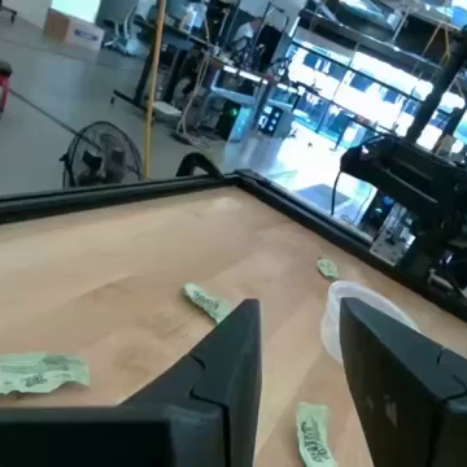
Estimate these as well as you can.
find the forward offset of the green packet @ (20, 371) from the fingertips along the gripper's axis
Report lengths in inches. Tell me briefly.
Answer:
Approx. 4.6 inches.
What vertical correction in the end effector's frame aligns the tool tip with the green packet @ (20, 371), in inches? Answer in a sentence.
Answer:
Shift 4.3 inches down.
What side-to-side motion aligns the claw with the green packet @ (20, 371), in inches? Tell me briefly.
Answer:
Close to 6.2 inches left.
